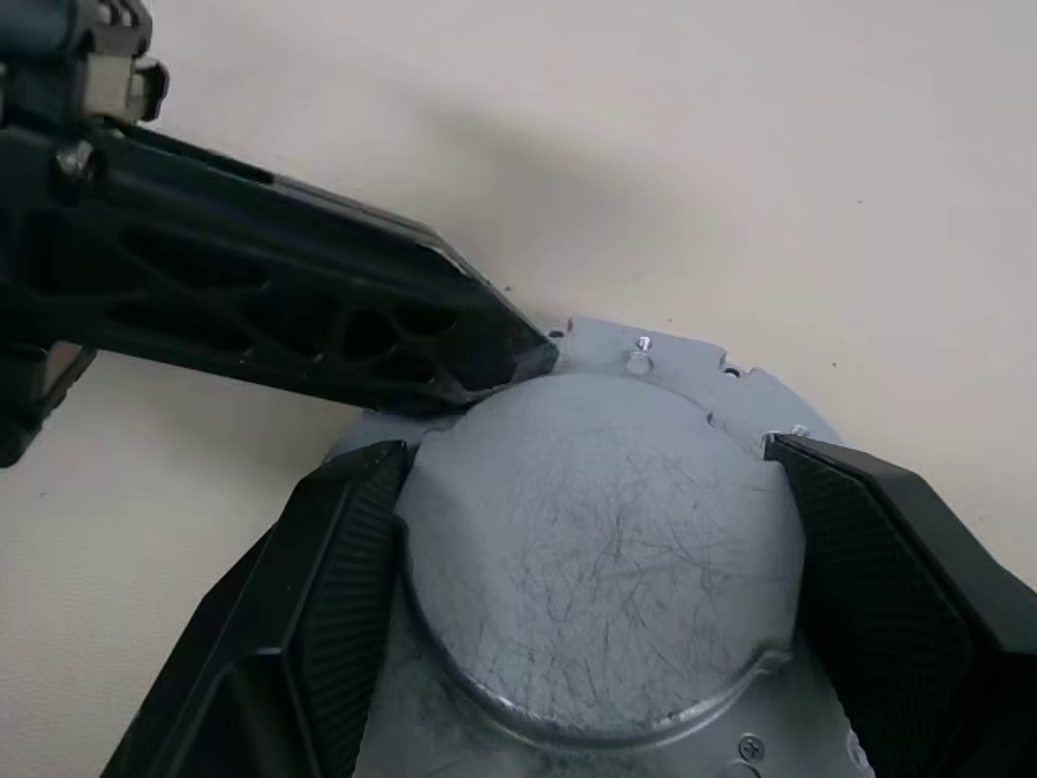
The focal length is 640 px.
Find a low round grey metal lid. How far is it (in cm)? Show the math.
Position in the image: (606, 547)
Opposite edges: (412, 587), (800, 525)
Span in pixels = √((800 − 412)² + (587 − 525)²) = 393 px
Real span ≈ 5.2 cm
Depth = focal length × real span ÷ span in pixels = 640 × 5.2 ÷ 393 = 8.5 cm
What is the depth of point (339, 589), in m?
0.07
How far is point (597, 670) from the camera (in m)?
0.07
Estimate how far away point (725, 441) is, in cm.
9.4
